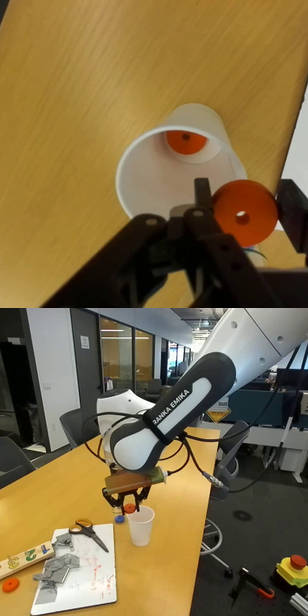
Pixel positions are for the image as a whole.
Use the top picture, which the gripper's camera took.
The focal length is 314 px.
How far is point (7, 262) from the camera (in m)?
0.405
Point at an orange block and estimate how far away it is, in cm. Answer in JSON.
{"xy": [255, 230], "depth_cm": 16.4}
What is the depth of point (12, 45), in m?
0.286
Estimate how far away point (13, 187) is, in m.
0.354
